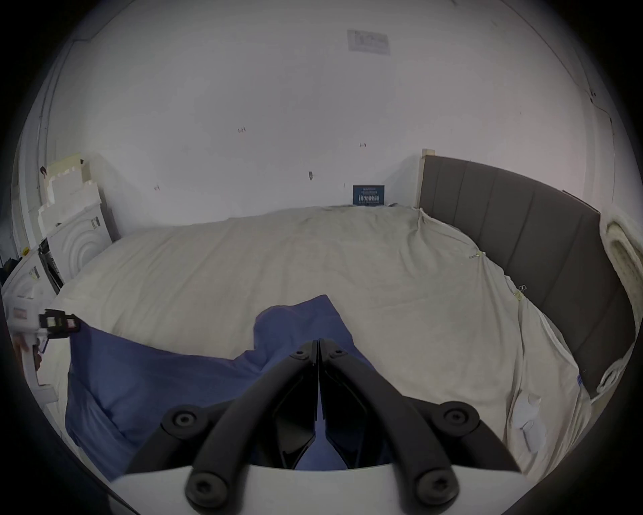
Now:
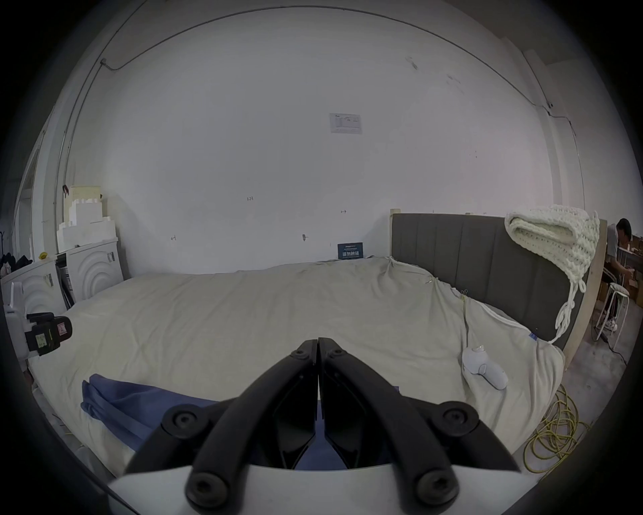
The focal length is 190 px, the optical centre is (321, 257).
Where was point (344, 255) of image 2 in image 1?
[361, 200]
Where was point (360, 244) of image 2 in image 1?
[381, 188]
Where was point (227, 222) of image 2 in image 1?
[215, 160]
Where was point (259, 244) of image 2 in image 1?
[255, 185]
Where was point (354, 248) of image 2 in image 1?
[373, 192]
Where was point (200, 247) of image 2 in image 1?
[186, 194]
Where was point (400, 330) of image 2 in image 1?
[442, 343]
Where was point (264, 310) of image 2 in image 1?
[246, 286]
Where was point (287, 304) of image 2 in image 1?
[279, 277]
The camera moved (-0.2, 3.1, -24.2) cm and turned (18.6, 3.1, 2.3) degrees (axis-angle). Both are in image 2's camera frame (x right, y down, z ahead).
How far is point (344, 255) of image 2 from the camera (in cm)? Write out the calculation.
Same point in image 1: (361, 200)
Lens distortion: small
Corrected for the turn = (361, 200) rotated by (-18.6, -3.1, -2.3) degrees = (348, 262)
Disparity in y = 262 - 255 = 7 px, too small to triangulate
Depth by eye: about 130.5 cm
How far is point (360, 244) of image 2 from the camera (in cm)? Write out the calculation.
Same point in image 1: (381, 188)
Lens distortion: small
Corrected for the turn = (381, 188) rotated by (-18.6, -3.1, -2.3) degrees = (365, 251)
Disparity in y = 251 - 244 = 7 px, too small to triangulate
Depth by eye: about 130.1 cm
